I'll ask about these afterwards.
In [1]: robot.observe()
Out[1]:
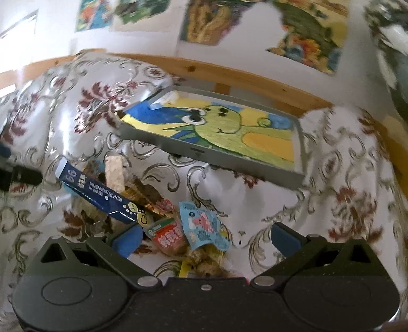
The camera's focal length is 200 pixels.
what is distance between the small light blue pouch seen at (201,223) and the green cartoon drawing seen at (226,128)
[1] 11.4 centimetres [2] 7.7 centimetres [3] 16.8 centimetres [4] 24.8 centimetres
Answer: [4] 24.8 centimetres
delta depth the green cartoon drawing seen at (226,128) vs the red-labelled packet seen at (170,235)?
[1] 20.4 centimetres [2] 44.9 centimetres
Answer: [1] 20.4 centimetres
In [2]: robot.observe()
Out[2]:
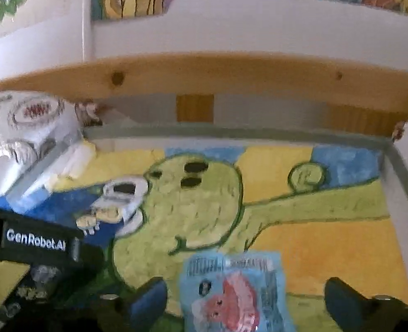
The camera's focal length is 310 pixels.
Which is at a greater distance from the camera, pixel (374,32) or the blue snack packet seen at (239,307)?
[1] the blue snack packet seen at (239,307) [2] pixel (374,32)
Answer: [2] pixel (374,32)
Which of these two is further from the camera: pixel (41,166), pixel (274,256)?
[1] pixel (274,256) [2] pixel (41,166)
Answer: [2] pixel (41,166)
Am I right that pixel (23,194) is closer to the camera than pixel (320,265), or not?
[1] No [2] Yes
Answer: [1] No
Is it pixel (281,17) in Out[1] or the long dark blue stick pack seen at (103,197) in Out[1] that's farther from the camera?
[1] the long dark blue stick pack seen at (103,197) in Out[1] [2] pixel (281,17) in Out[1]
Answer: [2] pixel (281,17) in Out[1]
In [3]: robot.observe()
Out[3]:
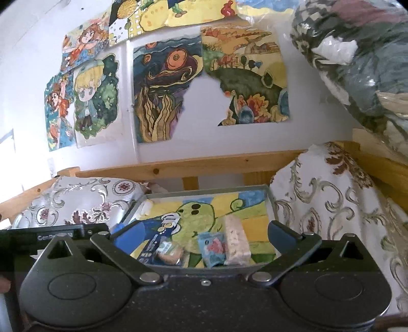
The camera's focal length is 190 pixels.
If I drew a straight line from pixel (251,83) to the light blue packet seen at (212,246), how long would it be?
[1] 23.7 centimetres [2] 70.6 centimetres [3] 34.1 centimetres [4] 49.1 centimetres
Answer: [4] 49.1 centimetres
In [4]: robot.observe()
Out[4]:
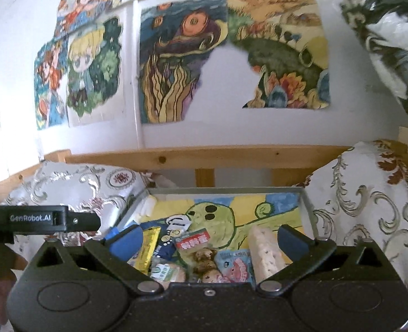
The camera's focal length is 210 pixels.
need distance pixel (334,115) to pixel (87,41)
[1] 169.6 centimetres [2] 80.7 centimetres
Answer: [2] 80.7 centimetres
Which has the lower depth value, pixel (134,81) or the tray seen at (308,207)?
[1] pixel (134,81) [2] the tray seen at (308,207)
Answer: [2] the tray seen at (308,207)
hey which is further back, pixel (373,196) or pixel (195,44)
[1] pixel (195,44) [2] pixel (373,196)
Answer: [1] pixel (195,44)
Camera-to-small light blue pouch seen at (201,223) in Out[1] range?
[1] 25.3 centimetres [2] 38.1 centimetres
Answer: [1] 25.3 centimetres
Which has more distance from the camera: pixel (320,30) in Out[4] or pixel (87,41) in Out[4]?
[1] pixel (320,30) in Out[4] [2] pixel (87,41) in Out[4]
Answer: [2] pixel (87,41) in Out[4]
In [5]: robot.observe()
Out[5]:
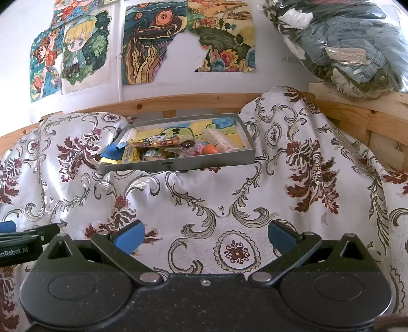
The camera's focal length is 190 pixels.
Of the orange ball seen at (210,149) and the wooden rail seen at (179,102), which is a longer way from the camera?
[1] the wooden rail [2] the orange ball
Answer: [1] the wooden rail
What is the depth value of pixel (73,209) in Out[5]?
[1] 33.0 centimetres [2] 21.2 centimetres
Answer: [1] 33.0 centimetres
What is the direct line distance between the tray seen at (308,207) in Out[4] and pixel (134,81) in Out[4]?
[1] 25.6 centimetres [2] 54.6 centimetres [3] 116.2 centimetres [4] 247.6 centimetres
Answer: [2] 54.6 centimetres
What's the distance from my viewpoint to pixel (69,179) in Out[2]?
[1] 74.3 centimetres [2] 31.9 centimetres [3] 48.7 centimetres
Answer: [2] 31.9 centimetres
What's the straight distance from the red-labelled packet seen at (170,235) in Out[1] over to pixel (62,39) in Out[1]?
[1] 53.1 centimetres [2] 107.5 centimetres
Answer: [2] 107.5 centimetres
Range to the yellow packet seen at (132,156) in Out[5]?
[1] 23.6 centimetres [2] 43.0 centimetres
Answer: [2] 43.0 centimetres
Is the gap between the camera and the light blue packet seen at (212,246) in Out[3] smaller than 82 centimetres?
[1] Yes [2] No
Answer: [1] Yes
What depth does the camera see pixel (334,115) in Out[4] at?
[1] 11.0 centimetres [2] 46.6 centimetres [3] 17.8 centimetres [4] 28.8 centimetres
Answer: [2] 46.6 centimetres
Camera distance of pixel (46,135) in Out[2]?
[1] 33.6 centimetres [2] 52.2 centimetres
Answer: [1] 33.6 centimetres
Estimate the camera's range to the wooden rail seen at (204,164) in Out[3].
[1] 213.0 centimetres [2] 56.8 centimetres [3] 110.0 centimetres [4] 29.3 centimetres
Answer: [2] 56.8 centimetres
